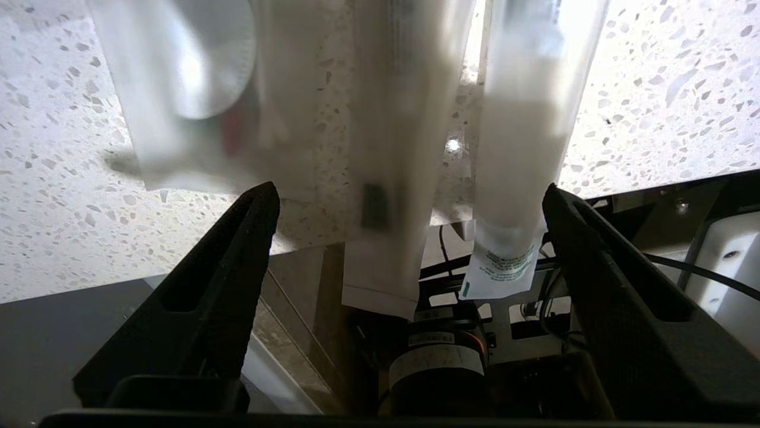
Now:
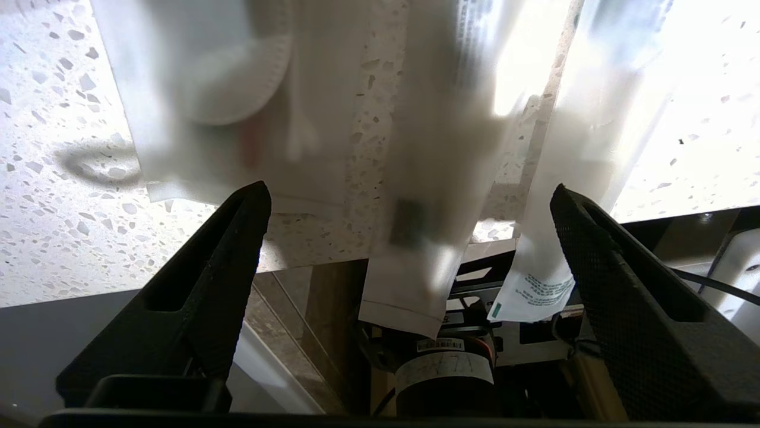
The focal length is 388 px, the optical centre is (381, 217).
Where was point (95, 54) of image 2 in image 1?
[97, 63]
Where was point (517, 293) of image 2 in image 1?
[481, 270]
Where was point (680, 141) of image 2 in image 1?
[608, 121]
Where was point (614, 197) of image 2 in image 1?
[557, 175]
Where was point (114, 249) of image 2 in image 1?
[118, 239]
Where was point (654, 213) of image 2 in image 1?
[599, 190]
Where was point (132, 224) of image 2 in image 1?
[132, 215]
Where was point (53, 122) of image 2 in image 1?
[64, 123]
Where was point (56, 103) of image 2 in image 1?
[66, 106]
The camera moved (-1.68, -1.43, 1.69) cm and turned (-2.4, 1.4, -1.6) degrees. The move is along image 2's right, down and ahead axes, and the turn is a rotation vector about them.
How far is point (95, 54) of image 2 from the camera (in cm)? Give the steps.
In image 1: (97, 63)
Lens distortion: small
Corrected for the turn = (97, 63) rotated by (2.4, -1.4, 1.6) degrees = (82, 32)
Parallax in y = 32 − 54 = -22 px
Pixels from centre = 32 − 217 = -185 px
Depth = (focal length × move down − pixels from centre × move ahead) ÷ parallax = (388 × (-1.43) − (-185) × 1.69) ÷ (-22) = (-554.84 − (-312.65)) ÷ (-22) = -242.19 ÷ (-22) = 11.0 cm
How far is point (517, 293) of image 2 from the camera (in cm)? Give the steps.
In image 1: (481, 270)
Lens distortion: small
Corrected for the turn = (481, 270) rotated by (2.4, -1.4, 1.6) degrees = (469, 256)
Parallax in x = 469 − 517 = -48 px
Pixels from centre = 469 − 381 = 88 px
Depth = (focal length × move right − pixels from centre × move ahead) ÷ parallax = (388 × (-1.68) − 88 × 1.69) ÷ (-48) = (-651.84 − 148.72) ÷ (-48) = -800.56 ÷ (-48) = 16.7 cm
